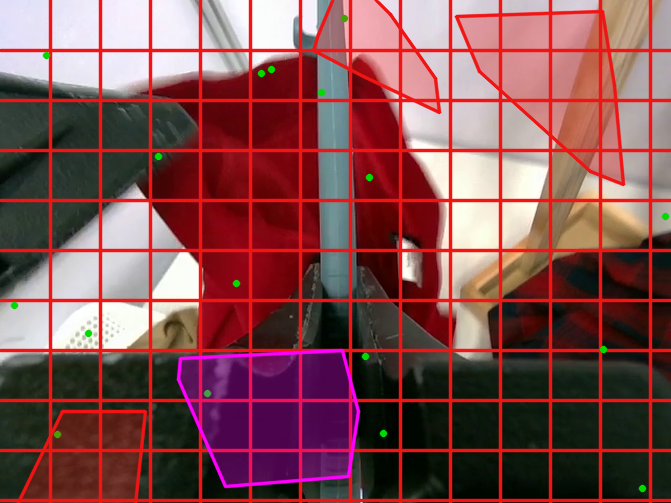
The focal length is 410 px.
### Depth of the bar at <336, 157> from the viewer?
0.129 meters

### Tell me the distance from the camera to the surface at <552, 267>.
0.504 meters

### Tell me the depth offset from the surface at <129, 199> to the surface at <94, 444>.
-0.639 meters

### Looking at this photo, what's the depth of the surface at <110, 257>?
0.671 meters

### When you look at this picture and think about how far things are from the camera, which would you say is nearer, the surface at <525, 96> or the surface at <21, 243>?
The surface at <21, 243>

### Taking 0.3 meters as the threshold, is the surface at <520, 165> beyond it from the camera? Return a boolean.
True

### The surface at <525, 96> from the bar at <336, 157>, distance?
0.520 meters

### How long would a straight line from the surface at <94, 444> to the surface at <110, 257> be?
0.731 meters

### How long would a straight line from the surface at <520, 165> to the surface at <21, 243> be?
0.688 meters

